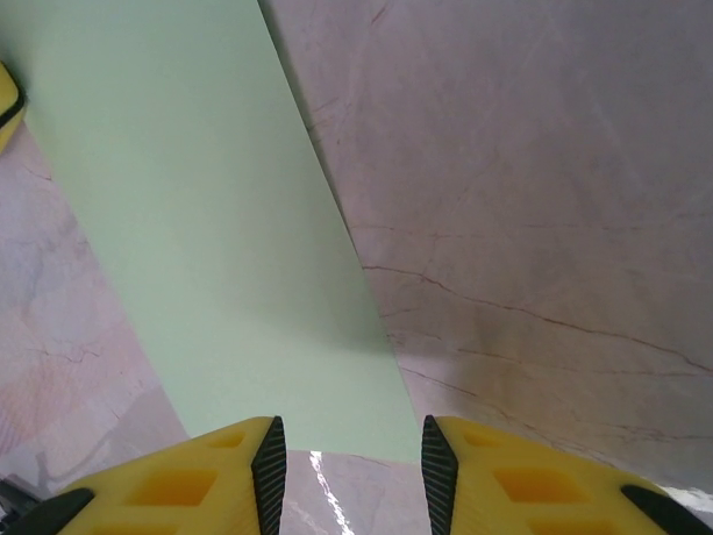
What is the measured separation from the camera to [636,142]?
0.06 m

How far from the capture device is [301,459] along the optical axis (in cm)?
13.9

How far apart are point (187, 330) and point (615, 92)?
0.414 feet

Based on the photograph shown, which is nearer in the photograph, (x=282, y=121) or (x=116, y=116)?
(x=282, y=121)

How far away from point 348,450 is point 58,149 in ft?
0.41

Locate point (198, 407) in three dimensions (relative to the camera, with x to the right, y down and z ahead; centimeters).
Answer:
(-5.5, 4.9, 15.8)

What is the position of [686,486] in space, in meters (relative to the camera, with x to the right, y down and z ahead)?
(0.057, 0.038, 0.080)

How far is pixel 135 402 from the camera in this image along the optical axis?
18.5 centimetres

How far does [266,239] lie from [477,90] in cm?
5.7

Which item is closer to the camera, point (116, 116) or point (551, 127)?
point (551, 127)

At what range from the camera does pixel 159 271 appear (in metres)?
0.14

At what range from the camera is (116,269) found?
0.15 metres

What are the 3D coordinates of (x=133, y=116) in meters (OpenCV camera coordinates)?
(-0.056, -0.038, 0.113)

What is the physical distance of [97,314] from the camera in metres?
0.17

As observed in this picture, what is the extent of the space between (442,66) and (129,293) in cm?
12.6

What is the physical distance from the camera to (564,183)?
0.07m

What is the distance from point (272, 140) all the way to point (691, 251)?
7.5 cm

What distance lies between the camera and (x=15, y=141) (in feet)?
0.48

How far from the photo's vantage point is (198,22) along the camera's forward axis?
91 millimetres

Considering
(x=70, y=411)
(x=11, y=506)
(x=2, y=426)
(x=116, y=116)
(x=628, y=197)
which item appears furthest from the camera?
(x=11, y=506)

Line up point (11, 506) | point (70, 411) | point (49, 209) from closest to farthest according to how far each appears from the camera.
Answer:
point (49, 209), point (70, 411), point (11, 506)
